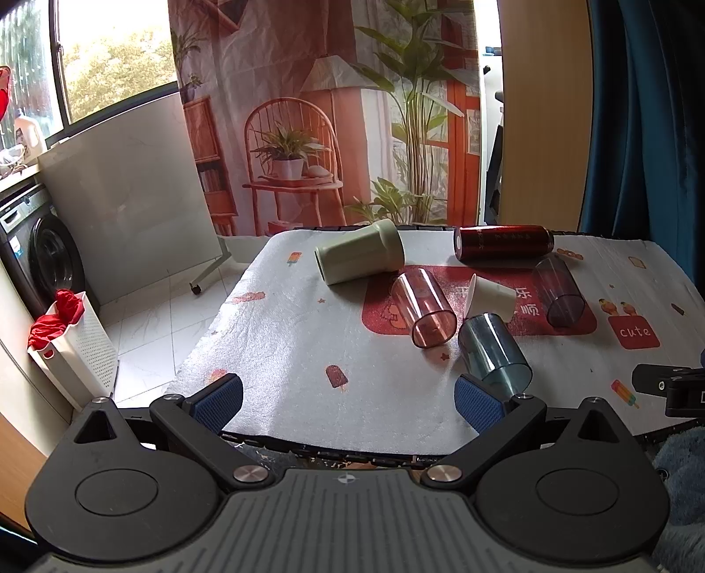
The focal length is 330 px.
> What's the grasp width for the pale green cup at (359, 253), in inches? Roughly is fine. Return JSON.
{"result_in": 3}
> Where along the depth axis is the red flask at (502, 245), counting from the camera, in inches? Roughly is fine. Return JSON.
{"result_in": 21}
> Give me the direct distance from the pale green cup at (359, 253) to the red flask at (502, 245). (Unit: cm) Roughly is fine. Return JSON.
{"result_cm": 26}
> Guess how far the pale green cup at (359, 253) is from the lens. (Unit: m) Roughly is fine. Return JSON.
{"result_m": 0.52}
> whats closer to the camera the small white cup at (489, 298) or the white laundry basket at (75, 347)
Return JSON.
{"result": "small white cup"}
